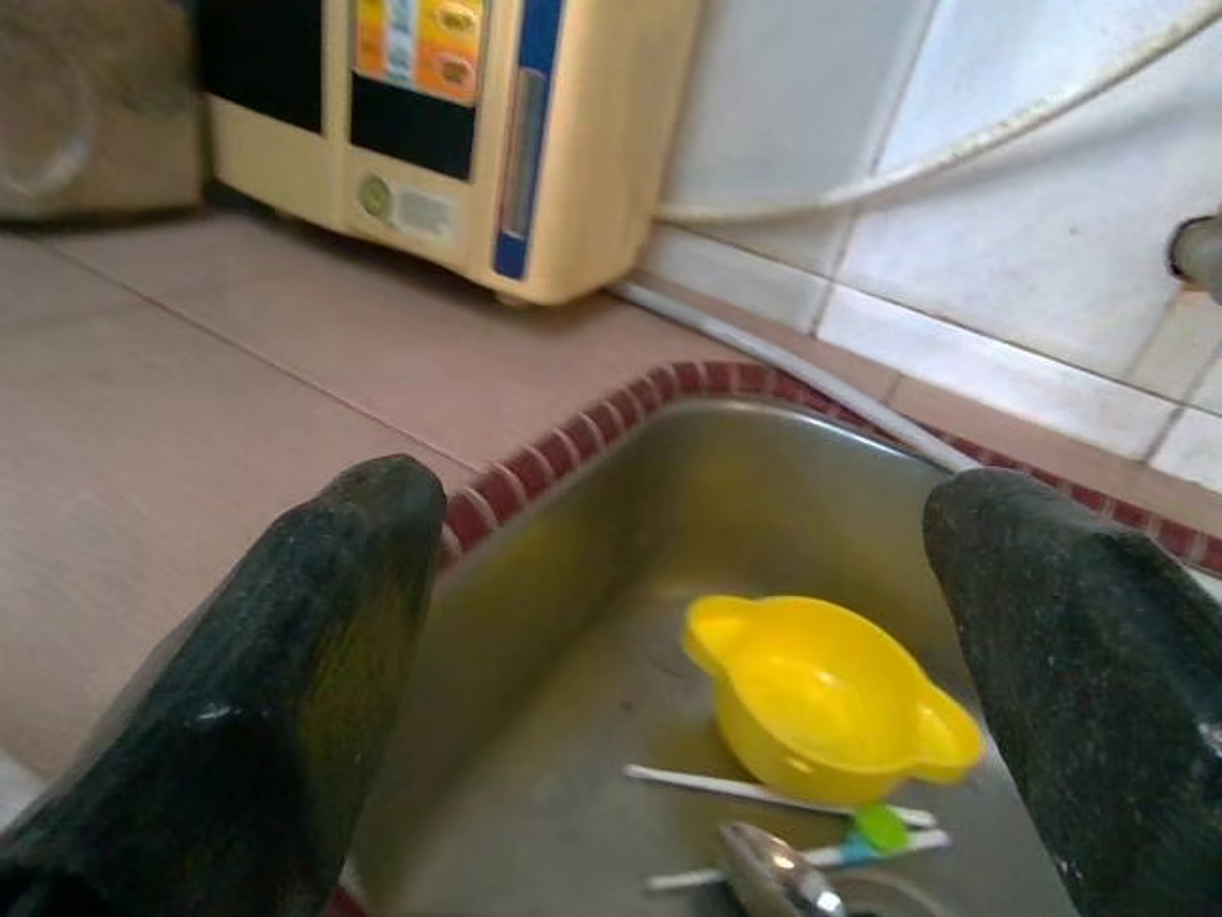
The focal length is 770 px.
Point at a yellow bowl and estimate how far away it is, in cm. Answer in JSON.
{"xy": [821, 698], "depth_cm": 37.0}
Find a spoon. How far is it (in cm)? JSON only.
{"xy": [774, 881], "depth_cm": 31.2}
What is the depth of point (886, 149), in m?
0.413
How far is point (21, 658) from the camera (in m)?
0.168
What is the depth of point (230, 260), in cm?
37.4
